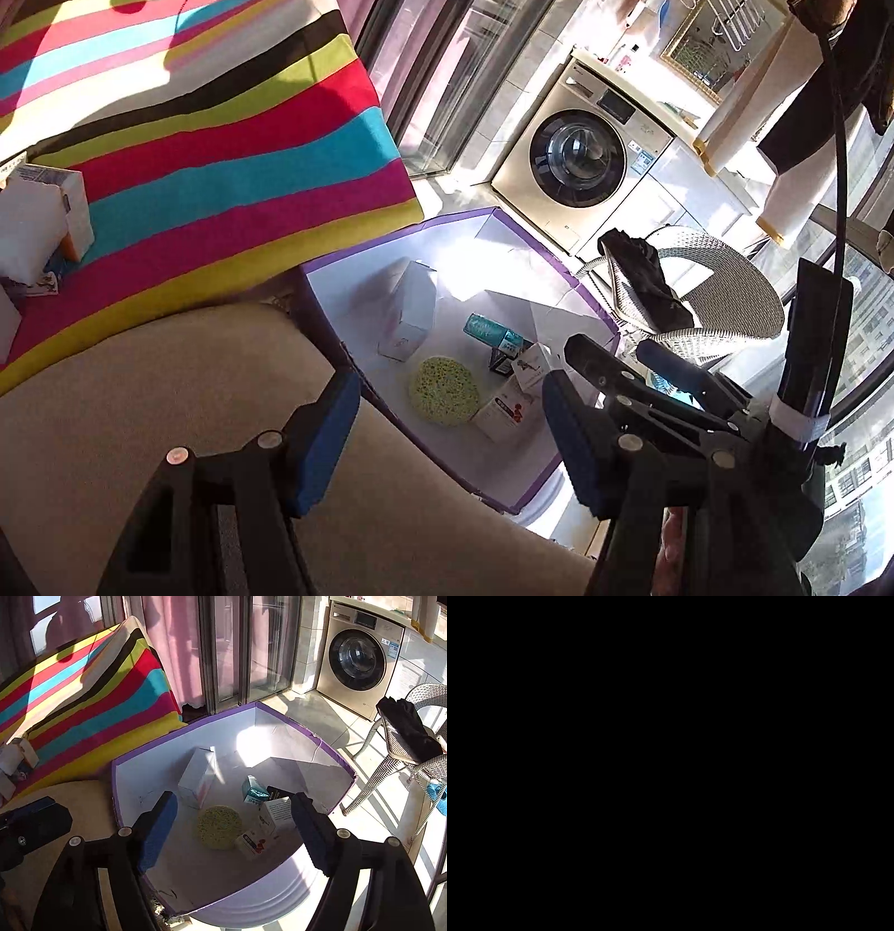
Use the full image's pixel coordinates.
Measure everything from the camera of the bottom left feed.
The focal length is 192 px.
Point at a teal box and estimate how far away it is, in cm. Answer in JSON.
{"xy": [253, 792], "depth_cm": 30.7}
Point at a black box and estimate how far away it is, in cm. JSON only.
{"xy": [278, 792], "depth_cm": 30.7}
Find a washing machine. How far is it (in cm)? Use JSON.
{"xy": [359, 663], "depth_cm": 115.4}
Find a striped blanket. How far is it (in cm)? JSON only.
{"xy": [81, 701], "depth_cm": 34.1}
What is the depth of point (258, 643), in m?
1.180
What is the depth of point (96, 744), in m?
0.233
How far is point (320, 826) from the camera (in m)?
0.074
